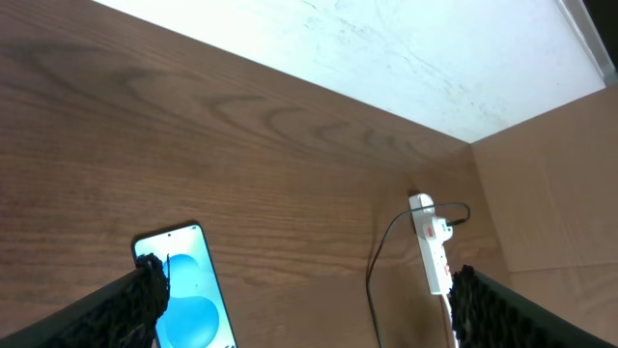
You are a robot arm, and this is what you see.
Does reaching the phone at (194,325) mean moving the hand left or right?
left
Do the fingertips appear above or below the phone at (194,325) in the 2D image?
above
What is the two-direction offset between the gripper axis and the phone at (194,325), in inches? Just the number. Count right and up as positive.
[-4.8, -8.5]
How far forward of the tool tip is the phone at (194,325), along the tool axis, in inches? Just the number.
6.1
